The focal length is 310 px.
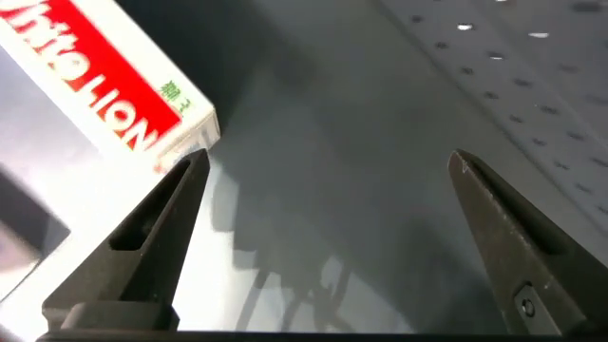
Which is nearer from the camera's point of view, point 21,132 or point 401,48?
point 21,132

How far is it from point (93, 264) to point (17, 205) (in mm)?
137

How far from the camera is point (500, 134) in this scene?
0.789 feet

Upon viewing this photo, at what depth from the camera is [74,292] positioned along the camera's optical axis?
68 millimetres

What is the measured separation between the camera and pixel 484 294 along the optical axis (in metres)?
0.224

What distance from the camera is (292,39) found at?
0.695 ft

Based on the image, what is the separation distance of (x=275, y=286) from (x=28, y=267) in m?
0.125

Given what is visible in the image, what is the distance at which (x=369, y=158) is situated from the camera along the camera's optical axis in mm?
210

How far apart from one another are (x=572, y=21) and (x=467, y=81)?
0.223 feet

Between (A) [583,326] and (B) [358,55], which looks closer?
(A) [583,326]

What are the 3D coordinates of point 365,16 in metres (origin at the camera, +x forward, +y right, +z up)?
(0.230, 0.047, 0.114)

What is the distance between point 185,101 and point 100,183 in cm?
7.7

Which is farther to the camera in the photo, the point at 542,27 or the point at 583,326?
the point at 542,27

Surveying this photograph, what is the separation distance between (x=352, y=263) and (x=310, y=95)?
0.368 ft

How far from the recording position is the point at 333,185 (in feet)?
0.663

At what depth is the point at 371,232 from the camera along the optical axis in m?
0.205

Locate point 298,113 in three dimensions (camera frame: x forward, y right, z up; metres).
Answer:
(0.202, -0.002, 0.037)

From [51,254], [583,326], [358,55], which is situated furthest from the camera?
[358,55]

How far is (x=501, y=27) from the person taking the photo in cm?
19.7

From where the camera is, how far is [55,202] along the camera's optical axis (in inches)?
6.66

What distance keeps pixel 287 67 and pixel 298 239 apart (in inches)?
4.40

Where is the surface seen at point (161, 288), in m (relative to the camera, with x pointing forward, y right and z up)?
(0.087, -0.039, -0.032)

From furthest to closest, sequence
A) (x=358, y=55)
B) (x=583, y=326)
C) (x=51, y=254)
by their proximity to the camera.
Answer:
(x=358, y=55)
(x=51, y=254)
(x=583, y=326)
